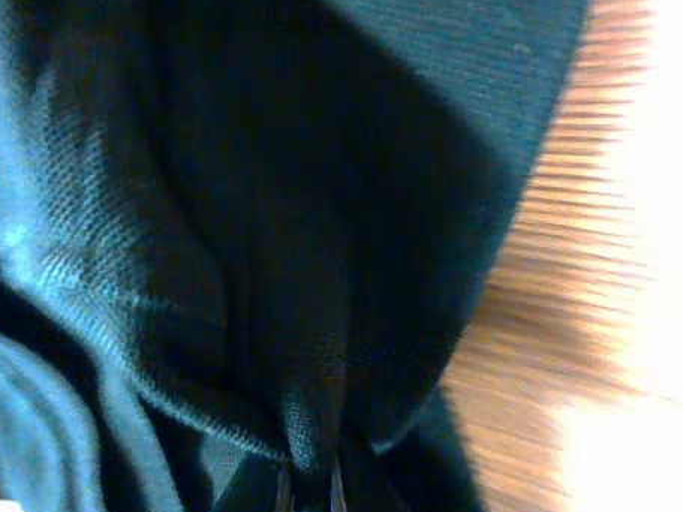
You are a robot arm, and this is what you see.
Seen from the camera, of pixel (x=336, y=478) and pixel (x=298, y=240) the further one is pixel (x=298, y=240).
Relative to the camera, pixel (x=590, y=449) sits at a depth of nine centimetres.
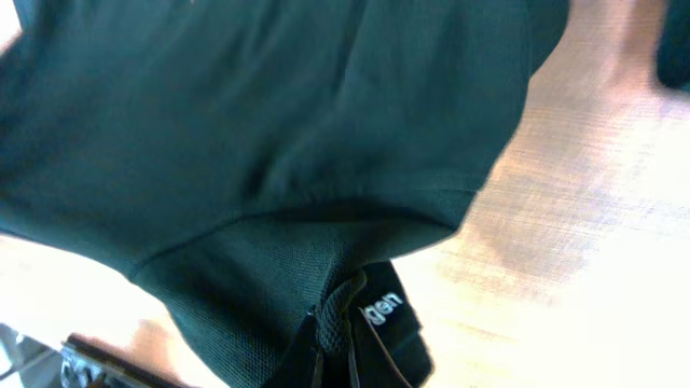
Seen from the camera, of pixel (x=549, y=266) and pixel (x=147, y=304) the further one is pixel (x=147, y=304).
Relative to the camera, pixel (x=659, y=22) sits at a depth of eighteen centimetres.
